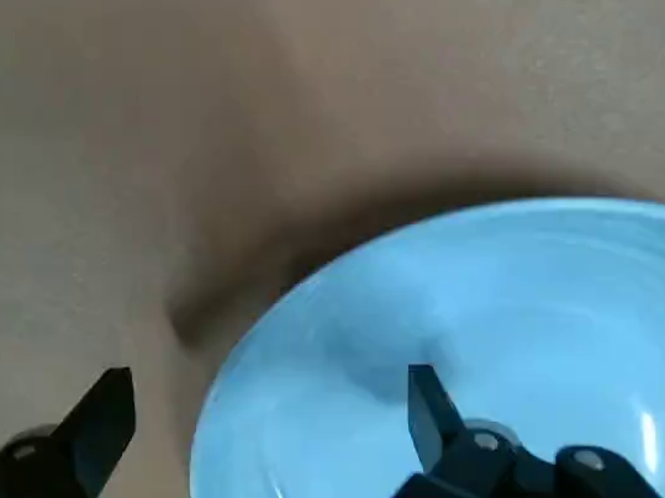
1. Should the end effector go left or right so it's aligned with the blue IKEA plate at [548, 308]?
right
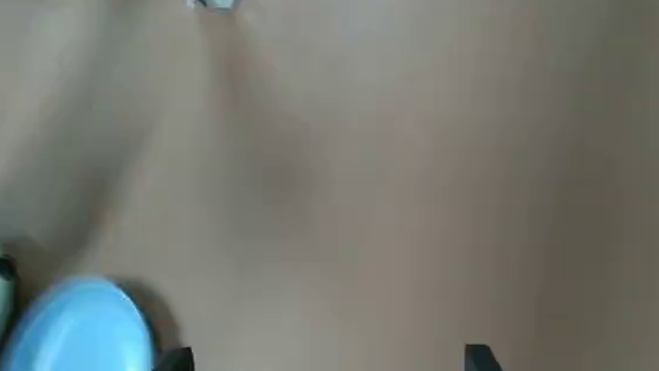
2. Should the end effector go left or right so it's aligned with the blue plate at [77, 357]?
left
